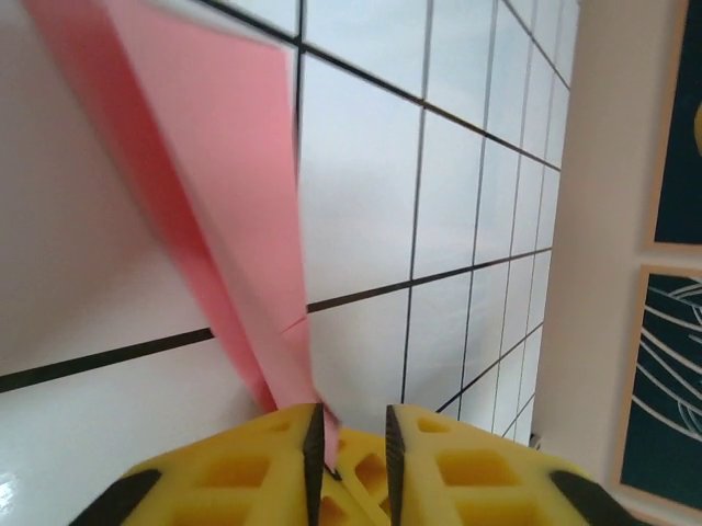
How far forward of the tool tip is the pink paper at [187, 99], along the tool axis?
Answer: 6 centimetres.
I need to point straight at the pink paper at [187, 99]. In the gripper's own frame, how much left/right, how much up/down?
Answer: 5 centimetres to the left, then 6 centimetres up.
